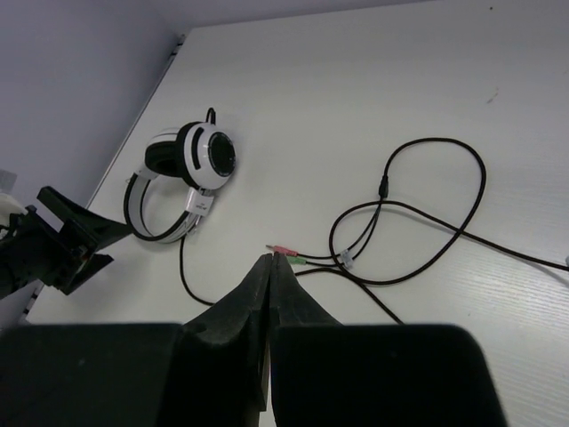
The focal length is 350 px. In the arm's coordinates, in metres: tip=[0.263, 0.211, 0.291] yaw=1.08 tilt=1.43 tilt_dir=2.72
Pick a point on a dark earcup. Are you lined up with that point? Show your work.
Dark earcup: pixel (161, 153)
Going straight down, the gripper lands at: (390, 356)
Gap right in the image: about -0.266 m
Gap up in the image: about 0.282 m
Image right, in the arm's axes = (cos(yaw), sin(yaw)) = (cos(1.08), sin(1.08)) = (0.471, 0.882)
Image up, in the arm's axes = (-sin(yaw), cos(yaw)) = (-0.882, 0.471)
Move = gap right * image right + gap up * image up = -0.266 * (0.471, 0.882) + 0.282 * (-0.882, 0.471) = (-0.374, -0.102) m
Goal = tip + move = (0.263, 0.211) + (-0.374, -0.102) = (-0.111, 0.109) m
Distance to move = sqrt((-0.374)^2 + (-0.102)^2) = 0.388 m
Lined up (within 0.02 m)? 0.388 >= 0.02, so no
